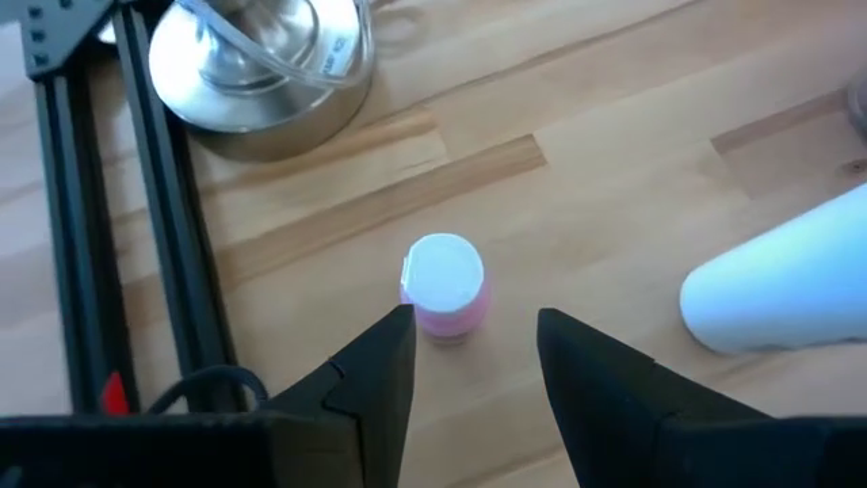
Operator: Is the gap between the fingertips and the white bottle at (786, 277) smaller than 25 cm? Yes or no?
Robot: Yes.
